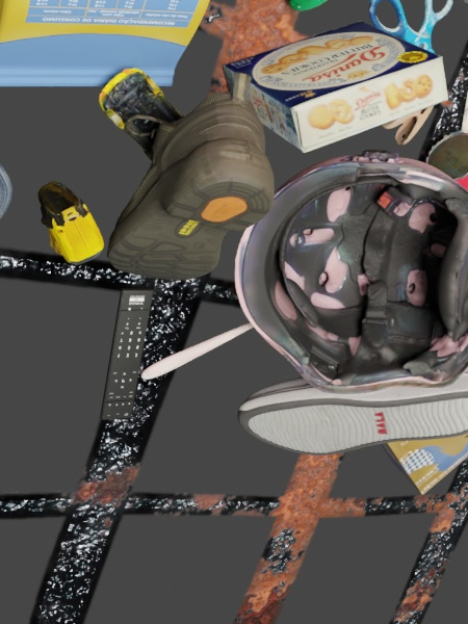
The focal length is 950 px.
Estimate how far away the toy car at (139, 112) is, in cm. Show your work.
Edge pixels: (113, 75), (167, 127)
Actual span parallel to the image plane: about 6.3 cm
Span in pixels = sqrt((167 - 113)^2 + (127 - 75)^2) = 75 px
Distance = focal length * actual span / span in pixels = 950 * 6.3 / 75 = 79.8 cm
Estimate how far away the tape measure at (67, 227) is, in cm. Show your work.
Edge pixels: (47, 183), (87, 260)
Actual span parallel to the image plane: about 7.3 cm
Span in pixels = sqrt((87 - 47)^2 + (260 - 183)^2) = 87 px
Distance = focal length * actual span / span in pixels = 950 * 7.3 / 87 = 79.7 cm
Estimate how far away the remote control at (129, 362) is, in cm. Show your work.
Edge pixels: (137, 290), (115, 419)
Actual span parallel to the image plane: about 12.6 cm
Span in pixels = sqrt((137 - 115)^2 + (419 - 290)^2) = 131 px
Distance = focal length * actual span / span in pixels = 950 * 12.6 / 131 = 91.4 cm
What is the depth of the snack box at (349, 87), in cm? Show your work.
Edge pixels: (257, 116), (439, 56)
Actual span parallel to the image plane: about 16.6 cm
Span in pixels = sqrt((439 - 257)^2 + (116 - 56)^2) = 192 px
Distance = focal length * actual span / span in pixels = 950 * 16.6 / 192 = 82.1 cm
